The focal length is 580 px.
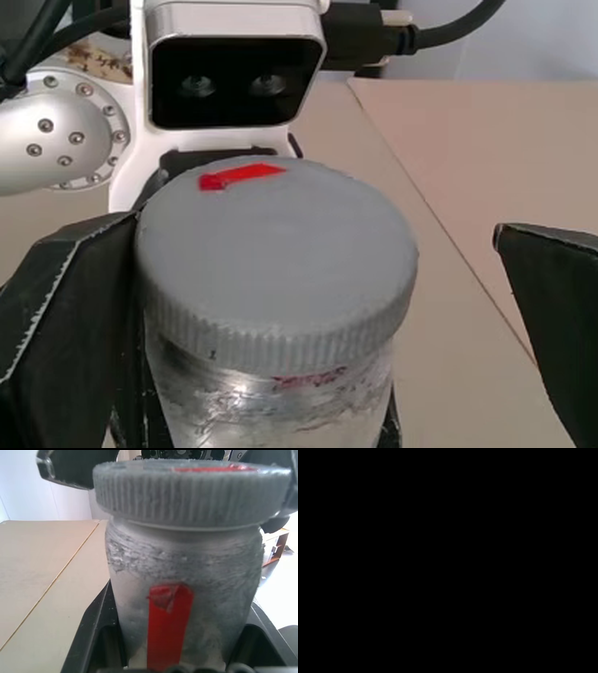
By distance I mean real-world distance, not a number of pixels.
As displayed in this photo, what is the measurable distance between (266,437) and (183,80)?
8.4 cm

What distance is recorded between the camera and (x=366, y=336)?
0.265 ft

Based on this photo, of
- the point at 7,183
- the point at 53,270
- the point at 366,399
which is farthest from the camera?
the point at 7,183

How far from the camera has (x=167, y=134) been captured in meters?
0.155

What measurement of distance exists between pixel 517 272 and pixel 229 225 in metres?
0.047

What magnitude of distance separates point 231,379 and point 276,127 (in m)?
0.094

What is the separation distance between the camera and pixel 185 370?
8.6 cm

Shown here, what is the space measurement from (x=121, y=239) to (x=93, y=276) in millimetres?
12

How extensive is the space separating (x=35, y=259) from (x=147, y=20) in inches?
2.88

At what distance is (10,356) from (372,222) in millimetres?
57

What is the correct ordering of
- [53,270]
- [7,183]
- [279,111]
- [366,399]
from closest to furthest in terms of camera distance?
[53,270], [366,399], [279,111], [7,183]

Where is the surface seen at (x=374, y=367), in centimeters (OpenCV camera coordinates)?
(1.2, 2.2, 9.0)

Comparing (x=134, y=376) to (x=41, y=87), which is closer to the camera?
(x=134, y=376)

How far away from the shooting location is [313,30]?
0.129 metres

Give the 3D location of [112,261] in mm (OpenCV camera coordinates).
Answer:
(-26, 5, 79)

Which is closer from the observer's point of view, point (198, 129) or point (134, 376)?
point (134, 376)

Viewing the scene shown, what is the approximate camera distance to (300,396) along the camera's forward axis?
3.32 inches

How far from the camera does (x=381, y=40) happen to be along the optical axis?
0.159 meters

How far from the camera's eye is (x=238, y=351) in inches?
3.03

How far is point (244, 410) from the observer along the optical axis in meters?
0.085

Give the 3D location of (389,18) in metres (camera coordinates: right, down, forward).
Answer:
(0.026, -0.059, 0.159)

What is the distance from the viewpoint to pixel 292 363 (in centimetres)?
7.7
